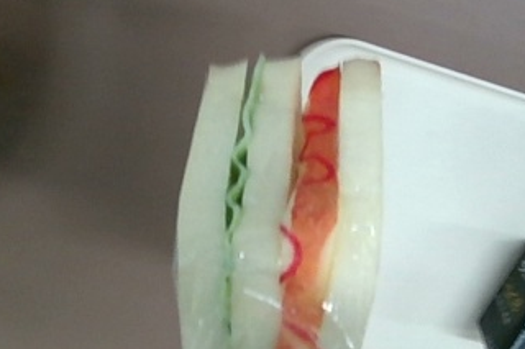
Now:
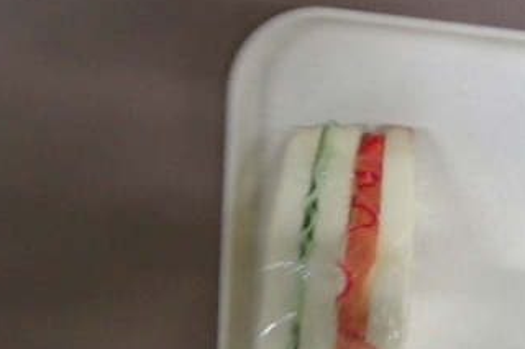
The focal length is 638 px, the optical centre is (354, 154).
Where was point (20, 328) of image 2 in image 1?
[85, 219]
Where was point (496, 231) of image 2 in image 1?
[433, 197]
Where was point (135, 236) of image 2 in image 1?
hidden
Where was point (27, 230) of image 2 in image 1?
[109, 149]
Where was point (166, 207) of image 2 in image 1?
hidden
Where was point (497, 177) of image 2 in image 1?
[441, 163]
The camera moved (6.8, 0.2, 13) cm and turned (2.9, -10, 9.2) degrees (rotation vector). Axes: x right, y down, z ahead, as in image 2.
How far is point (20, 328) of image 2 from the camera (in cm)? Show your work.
In image 1: (85, 219)
Lens distortion: small
Without the rotation = (85, 219) rotated by (-2.9, 10, -9.2) degrees = (222, 279)
Parallax in x = 222 - 20 = 202 px
Pixels from centre = 222 - 354 = -132 px
Depth = (focal length * move right - pixels from centre * move ahead) / parallax = (638 * 6.8 - (-132) * 13) / 202 = (4338.4 - (-1716)) / 202 = 6054.4 / 202 = 30.0 cm
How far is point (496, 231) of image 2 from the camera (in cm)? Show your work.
In image 1: (433, 197)
Lens distortion: small
Without the rotation = (433, 197) rotated by (-2.9, 10, -9.2) degrees = (559, 209)
Parallax in x = 559 - 496 = 63 px
Pixels from centre = 559 - 354 = 205 px
Depth = (focal length * move right - pixels from centre * move ahead) / parallax = (638 * 6.8 - 205 * 13) / 63 = (4338.4 - 2665) / 63 = 1673.4 / 63 = 26.6 cm
